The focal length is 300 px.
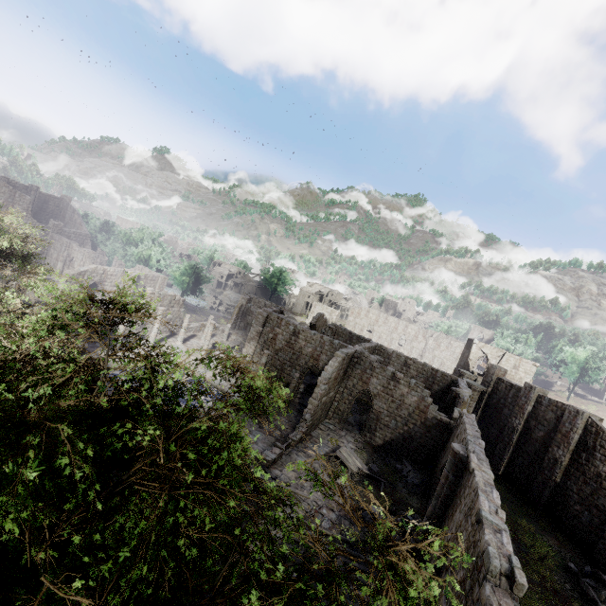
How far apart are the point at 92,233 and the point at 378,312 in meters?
74.5

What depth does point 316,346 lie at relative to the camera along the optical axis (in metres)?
28.6

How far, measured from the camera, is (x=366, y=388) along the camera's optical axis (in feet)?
86.1

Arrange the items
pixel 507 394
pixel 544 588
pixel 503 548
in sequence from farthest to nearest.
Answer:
pixel 507 394, pixel 544 588, pixel 503 548

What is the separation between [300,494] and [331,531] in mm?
2483

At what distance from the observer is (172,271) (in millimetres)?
50969

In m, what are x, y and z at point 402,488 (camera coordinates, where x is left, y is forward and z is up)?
(-6.90, 20.94, -12.79)

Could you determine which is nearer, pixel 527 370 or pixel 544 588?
pixel 544 588

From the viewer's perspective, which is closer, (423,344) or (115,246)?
(115,246)

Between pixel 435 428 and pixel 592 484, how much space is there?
10108mm

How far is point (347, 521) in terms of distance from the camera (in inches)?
650

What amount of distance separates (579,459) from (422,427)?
35.0ft

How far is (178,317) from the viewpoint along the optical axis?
113 ft

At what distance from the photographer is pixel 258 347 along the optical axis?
31328 millimetres

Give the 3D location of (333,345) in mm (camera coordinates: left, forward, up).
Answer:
(-2837, 27938, -3885)

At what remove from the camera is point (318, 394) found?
2258cm

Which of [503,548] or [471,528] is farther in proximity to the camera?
[471,528]

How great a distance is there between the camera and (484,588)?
7.25 m

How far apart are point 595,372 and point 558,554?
6078 centimetres

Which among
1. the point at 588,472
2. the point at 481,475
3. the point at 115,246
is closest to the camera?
the point at 481,475

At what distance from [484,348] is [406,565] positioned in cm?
4530

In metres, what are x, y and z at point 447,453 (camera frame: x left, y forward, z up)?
(-9.46, 19.86, -9.84)

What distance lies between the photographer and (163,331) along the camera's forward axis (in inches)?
1310
